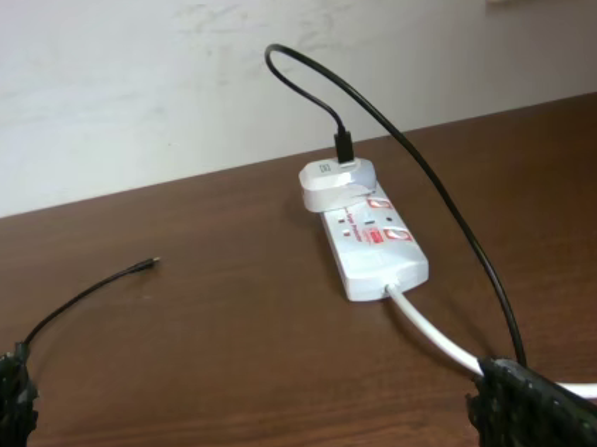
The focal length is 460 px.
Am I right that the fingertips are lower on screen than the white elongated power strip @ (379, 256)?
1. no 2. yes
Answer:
2.
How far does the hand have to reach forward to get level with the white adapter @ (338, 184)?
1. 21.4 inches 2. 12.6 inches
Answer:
2.
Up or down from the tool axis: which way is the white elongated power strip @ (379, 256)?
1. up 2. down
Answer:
2.
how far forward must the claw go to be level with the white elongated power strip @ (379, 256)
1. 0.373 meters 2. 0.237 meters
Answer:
2.
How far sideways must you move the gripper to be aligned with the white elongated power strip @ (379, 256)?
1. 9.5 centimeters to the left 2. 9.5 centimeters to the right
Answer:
2.
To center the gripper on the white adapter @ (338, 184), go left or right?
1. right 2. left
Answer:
1.
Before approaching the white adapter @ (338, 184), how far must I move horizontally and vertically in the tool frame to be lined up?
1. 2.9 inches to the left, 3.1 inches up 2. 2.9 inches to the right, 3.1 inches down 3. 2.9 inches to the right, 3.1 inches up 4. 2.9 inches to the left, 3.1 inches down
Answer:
2.
